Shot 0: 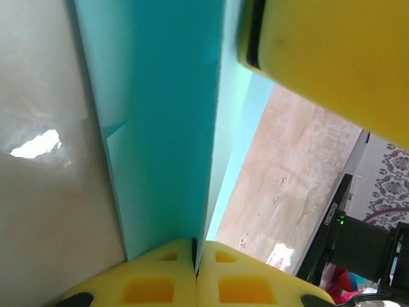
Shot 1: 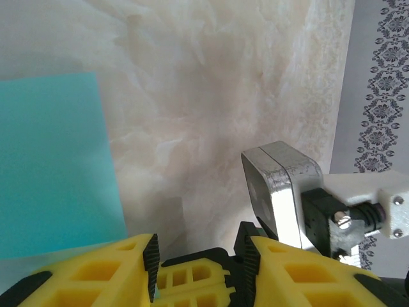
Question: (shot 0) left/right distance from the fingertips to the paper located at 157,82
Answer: 7 millimetres to the left to line up with the paper located at 157,82.

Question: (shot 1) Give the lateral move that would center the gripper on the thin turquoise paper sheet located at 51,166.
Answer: Close to 59 millimetres to the left.

